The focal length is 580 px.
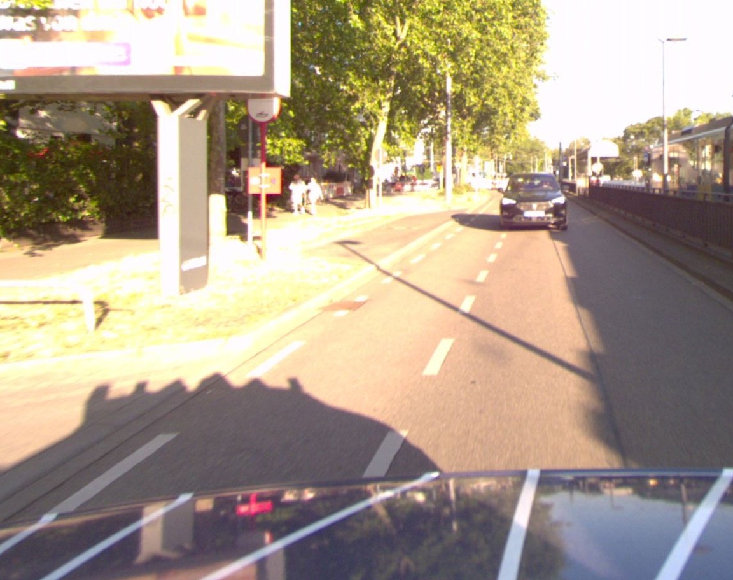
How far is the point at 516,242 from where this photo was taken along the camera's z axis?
545 inches

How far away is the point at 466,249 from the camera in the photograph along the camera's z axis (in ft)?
42.8

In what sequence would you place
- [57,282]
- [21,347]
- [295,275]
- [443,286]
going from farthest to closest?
[57,282]
[295,275]
[443,286]
[21,347]

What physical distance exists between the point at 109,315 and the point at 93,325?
2.69ft

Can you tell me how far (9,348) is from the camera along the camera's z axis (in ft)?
22.0

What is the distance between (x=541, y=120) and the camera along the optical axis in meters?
48.8

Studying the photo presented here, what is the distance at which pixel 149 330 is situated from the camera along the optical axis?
23.5ft

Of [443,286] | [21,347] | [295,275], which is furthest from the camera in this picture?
[295,275]

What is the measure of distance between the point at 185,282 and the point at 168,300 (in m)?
0.29

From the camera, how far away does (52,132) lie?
25.7 m

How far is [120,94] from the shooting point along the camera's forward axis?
25.1 feet

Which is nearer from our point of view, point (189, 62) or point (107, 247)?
point (189, 62)

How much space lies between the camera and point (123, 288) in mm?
9700

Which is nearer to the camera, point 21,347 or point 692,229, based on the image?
point 21,347

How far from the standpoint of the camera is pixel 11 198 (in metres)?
14.4

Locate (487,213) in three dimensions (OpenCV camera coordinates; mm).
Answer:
(5163, -3090, 23983)

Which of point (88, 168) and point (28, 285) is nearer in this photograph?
point (28, 285)

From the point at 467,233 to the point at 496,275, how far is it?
23.1 feet

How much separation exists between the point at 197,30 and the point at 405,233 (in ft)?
32.6

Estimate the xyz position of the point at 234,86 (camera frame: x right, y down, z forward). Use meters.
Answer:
(-1.51, -2.47, 7.44)

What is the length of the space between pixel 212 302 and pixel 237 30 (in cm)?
338

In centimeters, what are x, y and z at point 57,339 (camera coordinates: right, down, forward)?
(-268, 37, 662)

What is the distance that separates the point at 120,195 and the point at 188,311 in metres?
11.0
